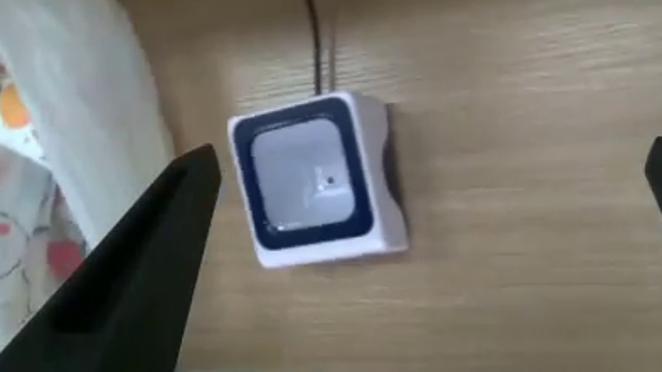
Please tell me the depth of pixel (224, 231) as seen from the camera. In centimeters, please. -> Seen from the camera, pixel (224, 231) lies at a depth of 44.3 cm.
Tell me which of pixel (165, 24) and pixel (368, 103) is more distant from the lens. -> Given pixel (165, 24) and pixel (368, 103), the farther one from the lens is pixel (165, 24).
What depth does the camera see pixel (388, 281) at, in centimeters? -> Pixel (388, 281) has a depth from the camera of 39.2 cm.
Pixel (416, 85) from pixel (224, 231), distance, in centimeters? -> A string stretched from pixel (416, 85) to pixel (224, 231) would measure 18.8 cm.
camera to pixel (341, 194) distance pls
In centimeters, please. -> Pixel (341, 194) sits 36.0 cm from the camera.
Checking: how far is pixel (349, 366) from my camera right now, in centimeters? -> Measured from the camera, pixel (349, 366) is 40.1 cm away.
Is pixel (416, 85) less than 92 cm away from where the picture was taken? -> Yes.
